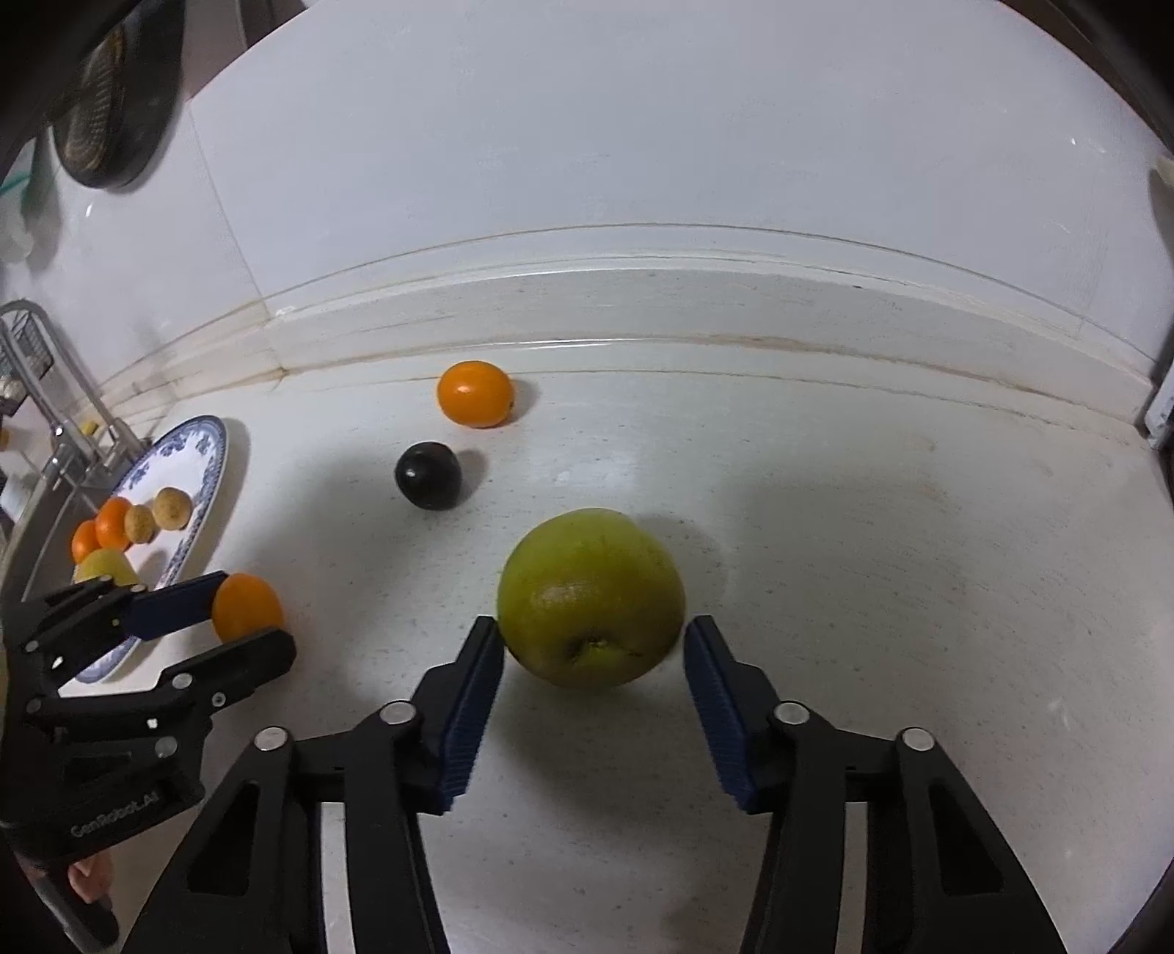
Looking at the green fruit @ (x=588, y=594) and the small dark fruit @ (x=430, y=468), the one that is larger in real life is the green fruit.
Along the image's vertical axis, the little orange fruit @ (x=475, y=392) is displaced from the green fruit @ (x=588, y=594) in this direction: up.
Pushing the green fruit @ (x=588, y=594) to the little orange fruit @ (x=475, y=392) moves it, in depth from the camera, farther
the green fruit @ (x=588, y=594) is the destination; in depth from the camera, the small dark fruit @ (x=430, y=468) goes closer
